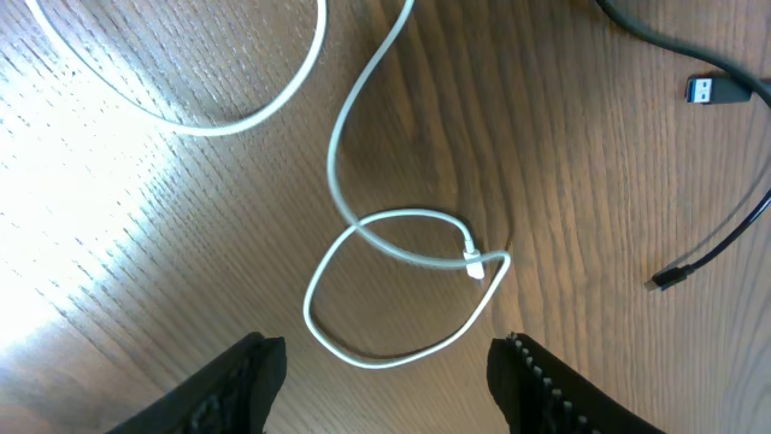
Prompt: What's the gripper-frame vertical offset between the gripper's line and the USB plug at (717, 89) in millimeters? No need to be exact. Format: JSON Count down as positive.
Response: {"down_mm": -42}

Prompt: gap between jaw tips and the small plug at (663, 280) in millimeters? No need to be exact. Format: JSON
Response: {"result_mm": 269}

Prompt: Which direction and how far sideways to align the fingertips with the USB plug at (717, 89) in millimeters? No need to be exact. Format: JSON Count left as positive.
Response: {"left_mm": -180}

Prompt: How much further along its pointing direction must the tool tip go to reach the level of the USB plug at (717, 89) in millimeters? No need to be exact. Format: JSON
Response: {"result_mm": 150}

